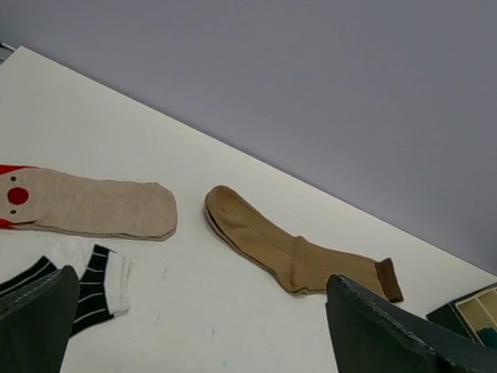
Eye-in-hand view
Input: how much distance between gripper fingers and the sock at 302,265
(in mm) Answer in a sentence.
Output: Measured at the fingertips, my distance to the sock at 302,265 is 450 mm.
